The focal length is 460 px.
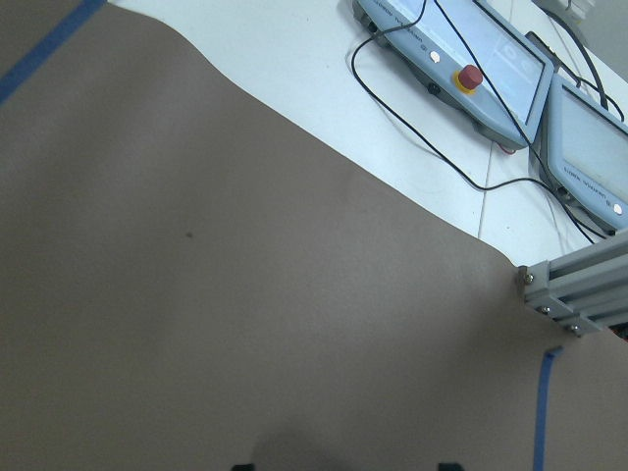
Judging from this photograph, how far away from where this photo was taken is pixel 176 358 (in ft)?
0.766

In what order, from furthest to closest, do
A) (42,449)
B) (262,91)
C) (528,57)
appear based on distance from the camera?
(528,57) > (262,91) > (42,449)

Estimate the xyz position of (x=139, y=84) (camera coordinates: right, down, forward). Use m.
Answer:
(-0.108, -0.095, 0.282)

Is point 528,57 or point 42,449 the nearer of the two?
point 42,449

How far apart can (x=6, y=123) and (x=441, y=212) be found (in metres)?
0.420

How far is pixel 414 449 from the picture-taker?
0.275 meters

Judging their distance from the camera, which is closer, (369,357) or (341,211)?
(369,357)

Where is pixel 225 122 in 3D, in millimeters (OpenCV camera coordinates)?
(-59, -77, 302)

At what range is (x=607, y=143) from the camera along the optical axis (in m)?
0.710

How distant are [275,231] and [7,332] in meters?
0.149

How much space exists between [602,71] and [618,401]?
752 millimetres

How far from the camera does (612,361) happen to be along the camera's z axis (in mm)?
392

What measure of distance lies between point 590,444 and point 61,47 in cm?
45.4

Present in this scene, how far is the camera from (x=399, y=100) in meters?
0.565

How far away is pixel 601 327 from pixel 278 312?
26.7cm

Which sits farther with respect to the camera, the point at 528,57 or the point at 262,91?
the point at 528,57

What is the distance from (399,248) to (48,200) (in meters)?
0.222

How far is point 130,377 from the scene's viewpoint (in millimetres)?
221

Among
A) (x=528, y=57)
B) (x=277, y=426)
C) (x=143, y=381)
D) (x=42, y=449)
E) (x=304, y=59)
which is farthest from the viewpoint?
(x=528, y=57)

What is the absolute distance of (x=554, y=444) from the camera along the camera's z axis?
1.075ft

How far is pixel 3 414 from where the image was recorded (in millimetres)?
193

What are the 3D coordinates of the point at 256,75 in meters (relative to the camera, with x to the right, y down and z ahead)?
(-0.060, -0.170, 0.475)

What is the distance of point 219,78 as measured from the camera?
1.026ft
